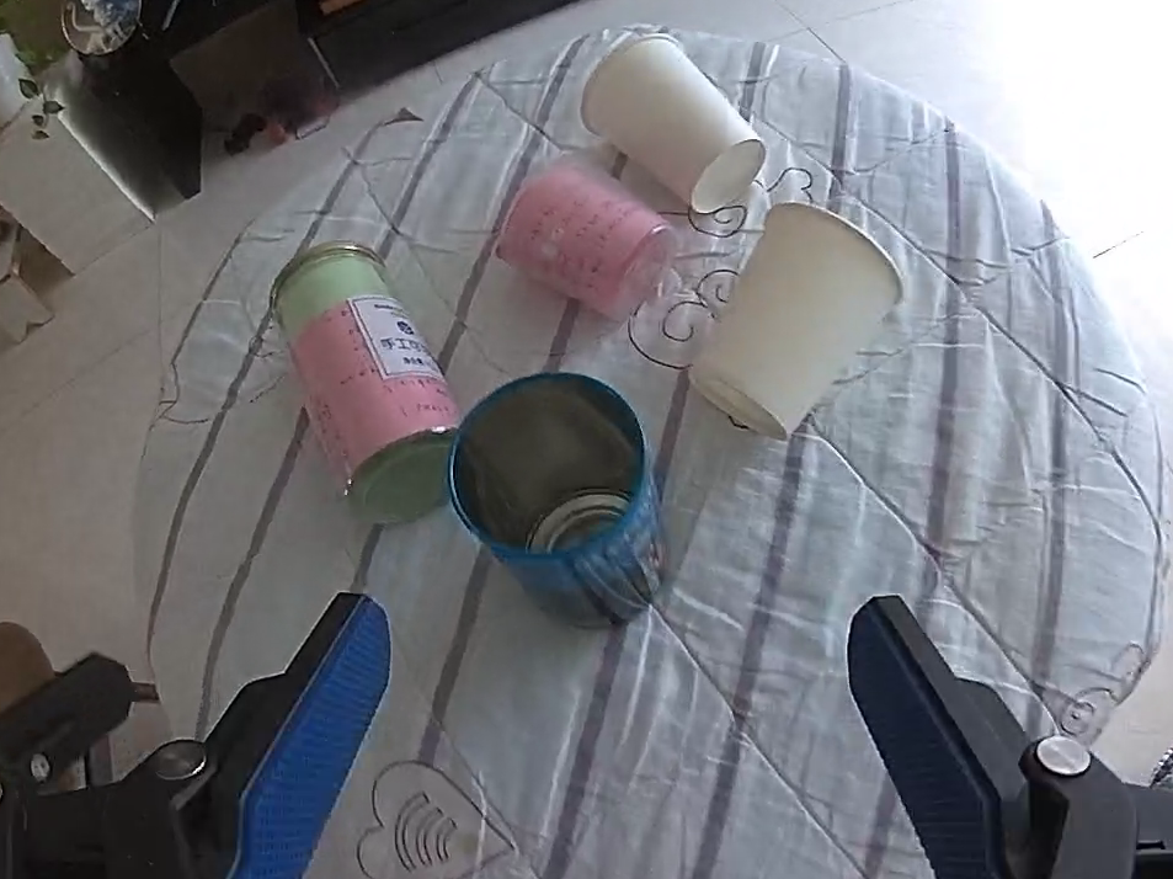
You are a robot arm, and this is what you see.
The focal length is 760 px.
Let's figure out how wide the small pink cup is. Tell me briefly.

0.080 m

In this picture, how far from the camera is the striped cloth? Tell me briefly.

Close to 0.282 m.

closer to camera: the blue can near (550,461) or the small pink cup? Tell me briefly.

The blue can, by the look of it.

